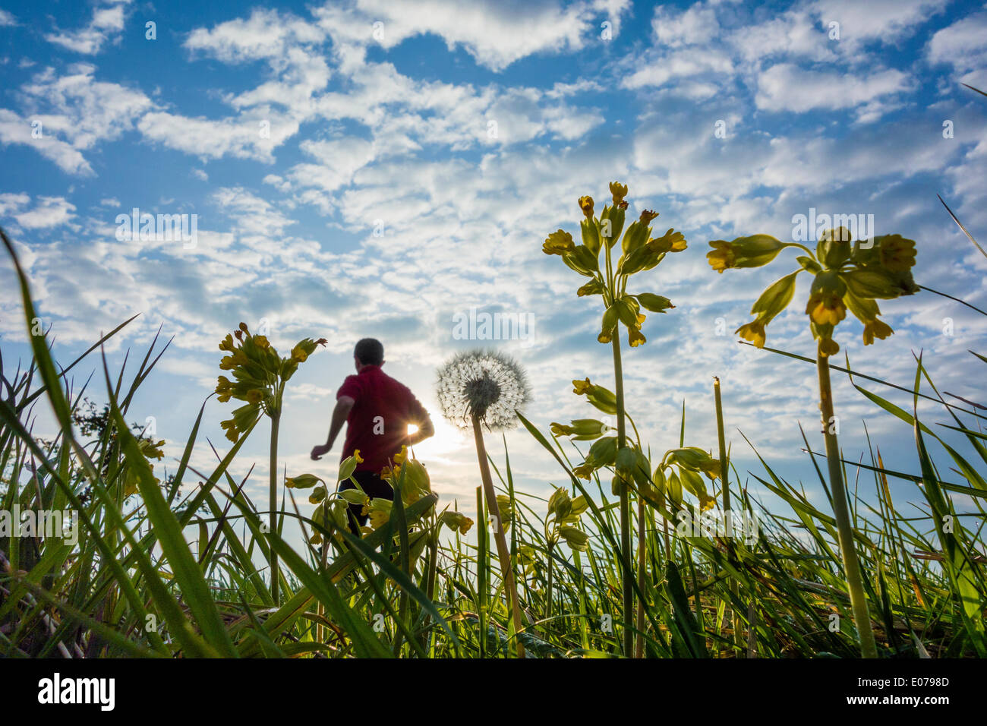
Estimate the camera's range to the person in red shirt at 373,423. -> 12.9 ft
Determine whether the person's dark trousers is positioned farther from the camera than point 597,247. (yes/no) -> yes
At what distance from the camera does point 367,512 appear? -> 4.3 ft
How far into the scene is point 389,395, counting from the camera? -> 13.2 ft
